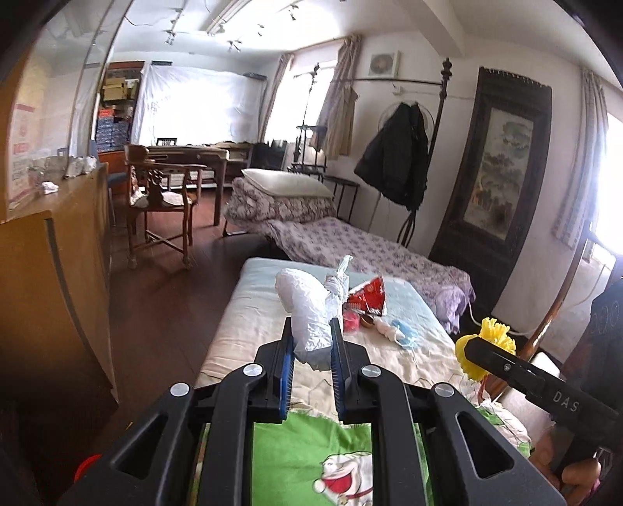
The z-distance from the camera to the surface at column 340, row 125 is 1.88 m.
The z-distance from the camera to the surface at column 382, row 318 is 0.51 m.
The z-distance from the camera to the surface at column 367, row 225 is 2.06 m.
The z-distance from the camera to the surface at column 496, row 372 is 0.11 m.
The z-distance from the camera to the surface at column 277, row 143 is 3.10 m.
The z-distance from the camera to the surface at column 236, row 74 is 2.70 m.
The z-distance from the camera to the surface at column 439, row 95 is 1.34 m.
